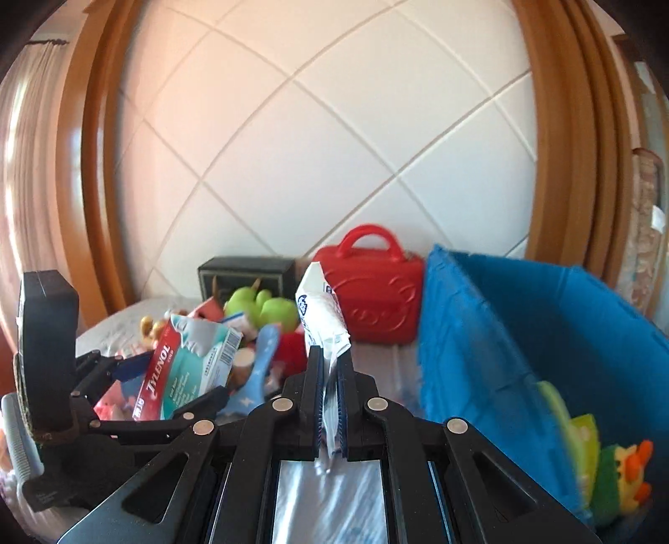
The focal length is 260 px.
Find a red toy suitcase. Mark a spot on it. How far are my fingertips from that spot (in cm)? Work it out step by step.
Where the fingertips would meet: at (331, 357), depth ~ 12.9 cm
Red toy suitcase: at (377, 286), depth ~ 58.3 cm
Forward = object depth - fingertip depth = 58.3 - 12.9 = 45.4 cm
Right of the fingertips ~ 10.8 cm
Down from the fingertips ~ -3.6 cm
Total distance = sqrt(forward**2 + right**2 + down**2) = sqrt(45.4**2 + 10.8**2 + (-3.6)**2) = 46.8 cm
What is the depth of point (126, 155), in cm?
66.7
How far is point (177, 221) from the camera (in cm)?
75.8
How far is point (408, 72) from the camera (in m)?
0.51
